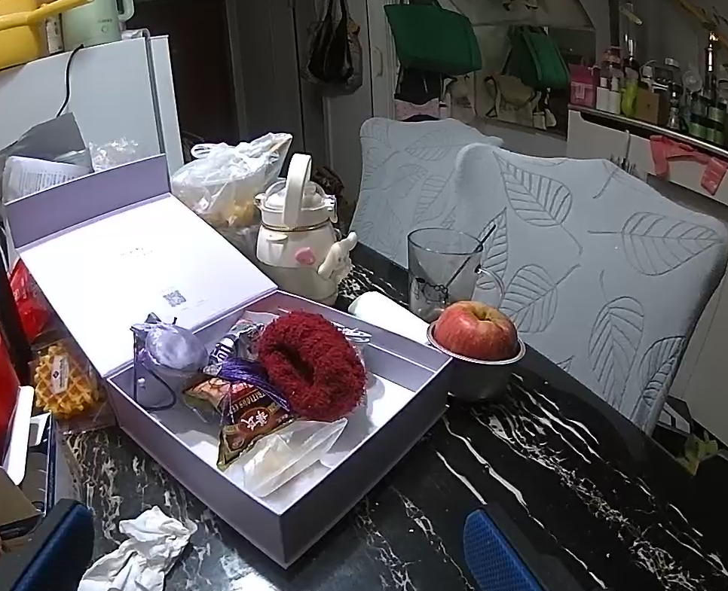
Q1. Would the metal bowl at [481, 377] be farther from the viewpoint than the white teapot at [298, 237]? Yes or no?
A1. No.

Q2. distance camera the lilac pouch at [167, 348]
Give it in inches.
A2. I'd estimate 14.1 in.

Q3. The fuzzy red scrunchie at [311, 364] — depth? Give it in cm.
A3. Somewhere near 36.1 cm.

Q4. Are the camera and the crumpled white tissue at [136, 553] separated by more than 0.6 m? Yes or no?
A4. No.

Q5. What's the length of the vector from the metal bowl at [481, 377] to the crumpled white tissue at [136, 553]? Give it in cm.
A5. They're about 31.7 cm apart.

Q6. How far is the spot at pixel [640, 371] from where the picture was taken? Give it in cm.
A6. About 53.5 cm from the camera.

